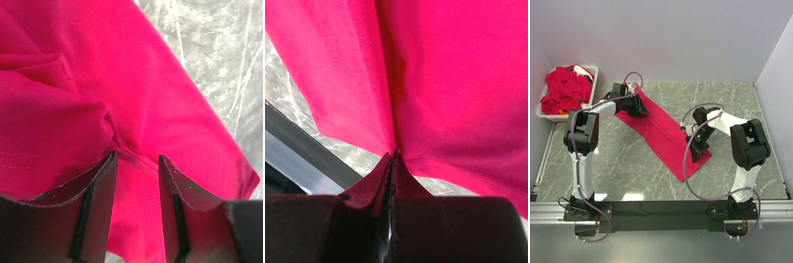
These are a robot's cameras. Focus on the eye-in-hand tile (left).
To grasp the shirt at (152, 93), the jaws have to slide right.
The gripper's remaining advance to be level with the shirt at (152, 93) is 2.7 in.
